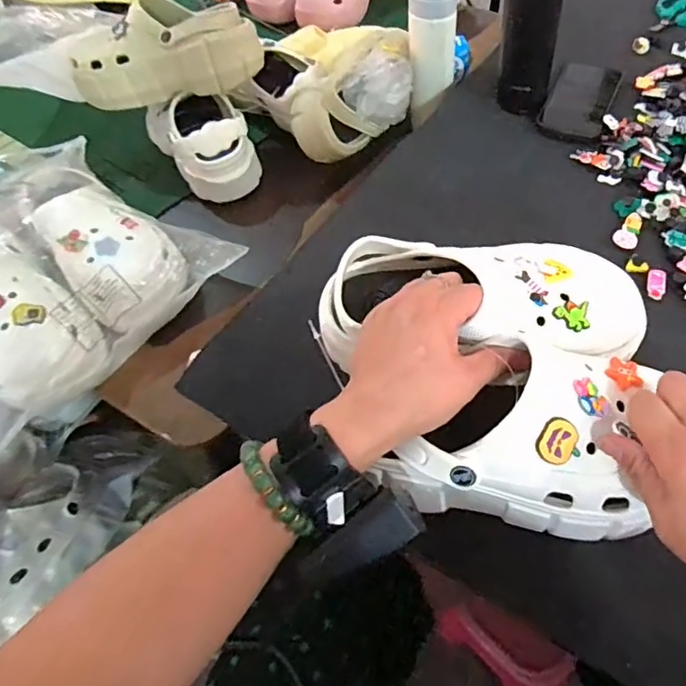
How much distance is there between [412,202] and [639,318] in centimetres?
27.0

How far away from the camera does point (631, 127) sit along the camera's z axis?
567 millimetres

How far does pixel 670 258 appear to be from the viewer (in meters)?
0.467

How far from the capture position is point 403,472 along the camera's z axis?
13.83 inches

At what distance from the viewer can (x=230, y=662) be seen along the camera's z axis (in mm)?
538

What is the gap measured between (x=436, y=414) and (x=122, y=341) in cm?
40.9

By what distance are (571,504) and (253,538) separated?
19.1cm

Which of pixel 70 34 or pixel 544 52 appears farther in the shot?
pixel 70 34

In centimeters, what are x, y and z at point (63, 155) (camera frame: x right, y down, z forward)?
(-35.5, -25.1, 74.1)

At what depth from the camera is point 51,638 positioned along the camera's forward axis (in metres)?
0.308

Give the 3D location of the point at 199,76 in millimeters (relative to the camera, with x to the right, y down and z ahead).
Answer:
(-186, -360, 718)

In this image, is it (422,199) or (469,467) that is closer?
(469,467)

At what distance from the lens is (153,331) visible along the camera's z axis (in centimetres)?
63.7

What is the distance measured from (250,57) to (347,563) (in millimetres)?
632

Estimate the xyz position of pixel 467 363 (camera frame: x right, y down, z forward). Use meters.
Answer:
(0.080, 0.011, 0.334)

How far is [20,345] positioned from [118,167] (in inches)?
13.85

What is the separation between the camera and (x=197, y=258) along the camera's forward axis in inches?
24.94

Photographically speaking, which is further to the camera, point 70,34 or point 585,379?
point 70,34

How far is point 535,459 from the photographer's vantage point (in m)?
0.324

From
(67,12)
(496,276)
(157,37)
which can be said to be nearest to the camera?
(496,276)

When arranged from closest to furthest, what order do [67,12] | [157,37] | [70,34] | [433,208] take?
[433,208] → [157,37] → [70,34] → [67,12]

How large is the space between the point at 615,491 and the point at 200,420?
43.2 centimetres

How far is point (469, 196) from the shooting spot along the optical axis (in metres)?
0.562
